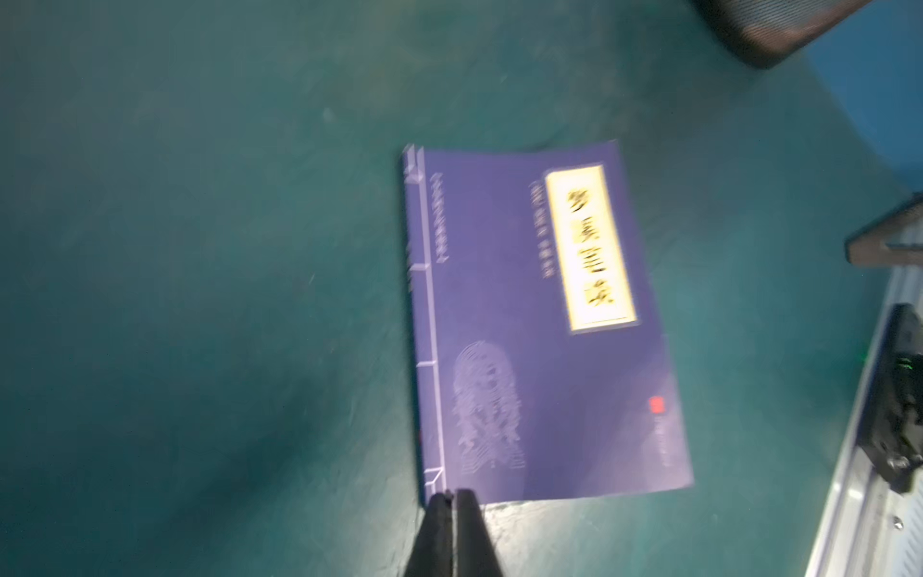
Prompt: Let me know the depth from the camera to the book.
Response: around 0.166 metres

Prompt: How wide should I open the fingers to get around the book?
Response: around 0.133 metres

